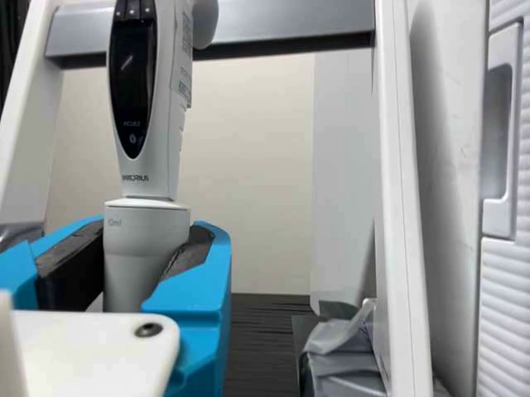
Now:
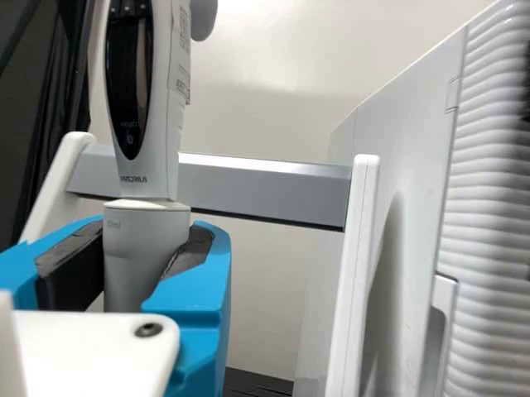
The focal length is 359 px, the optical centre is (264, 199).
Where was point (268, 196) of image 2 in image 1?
[283, 17]
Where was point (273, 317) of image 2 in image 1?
[273, 245]
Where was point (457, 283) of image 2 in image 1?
[520, 23]
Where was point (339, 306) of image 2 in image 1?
[382, 106]
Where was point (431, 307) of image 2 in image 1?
[487, 74]
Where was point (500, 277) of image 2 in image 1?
out of view
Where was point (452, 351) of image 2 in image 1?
[523, 94]
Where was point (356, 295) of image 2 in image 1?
[400, 91]
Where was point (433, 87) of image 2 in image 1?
out of view
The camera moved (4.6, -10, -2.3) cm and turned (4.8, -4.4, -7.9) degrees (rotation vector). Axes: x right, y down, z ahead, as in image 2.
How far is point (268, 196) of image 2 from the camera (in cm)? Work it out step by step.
Same point in image 1: (283, 17)
Lens distortion: small
Without the rotation = (283, 17) rotated by (-4.8, 4.4, 7.9) degrees = (332, 58)
Disparity in y = 58 − 196 = -138 px
Pixels from centre = 58 − 199 = -141 px
Depth = (focal length × move down − pixels from centre × move ahead) / disparity = (359 × (-10) − (-141) × (-2.3)) / (-138) = (-3590 − 324.3) / (-138) = -3914.3 / (-138) = 28.4 cm
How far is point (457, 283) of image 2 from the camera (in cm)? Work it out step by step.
Same point in image 1: (520, 23)
Lens distortion: small
Without the rotation = (520, 23) rotated by (-4.8, 4.4, 7.9) degrees = (575, 88)
Disparity in y = 88 − 283 = -195 px
Pixels from centre = 88 − 199 = -111 px
Depth = (focal length × move down − pixels from centre × move ahead) / disparity = (359 × (-10) − (-111) × (-2.3)) / (-195) = (-3590 − 255.3) / (-195) = -3845.3 / (-195) = 19.7 cm
